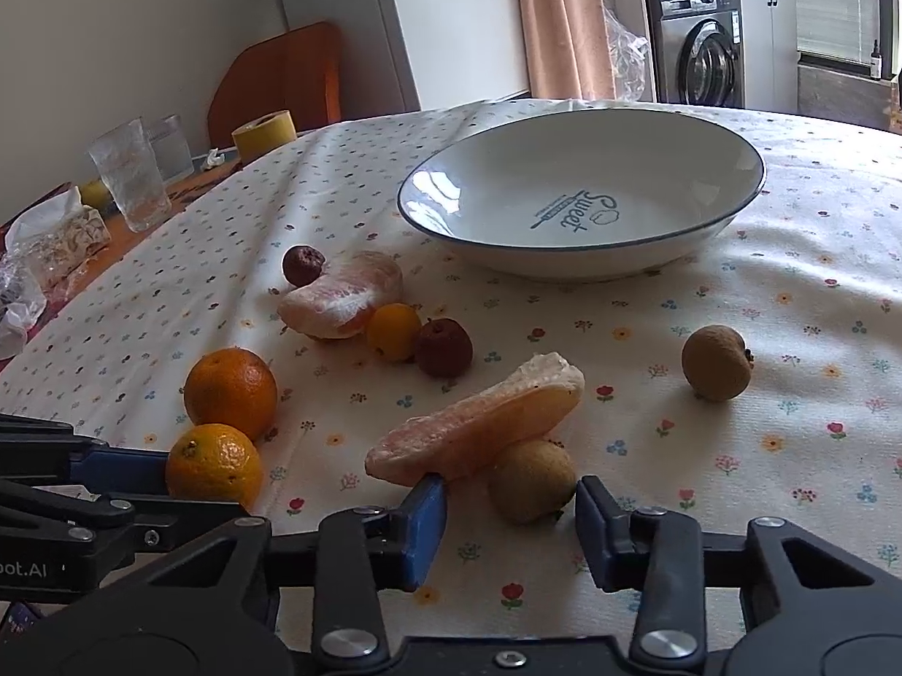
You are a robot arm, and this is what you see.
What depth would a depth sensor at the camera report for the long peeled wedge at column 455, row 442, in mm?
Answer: Roughly 164 millimeters
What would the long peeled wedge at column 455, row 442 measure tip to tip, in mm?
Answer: Roughly 74 millimeters
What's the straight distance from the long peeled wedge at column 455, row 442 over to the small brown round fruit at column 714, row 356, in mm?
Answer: Roughly 95 millimeters
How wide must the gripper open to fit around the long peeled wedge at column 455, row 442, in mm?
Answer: Roughly 21 millimeters
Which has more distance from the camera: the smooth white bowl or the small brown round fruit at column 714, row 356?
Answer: The smooth white bowl
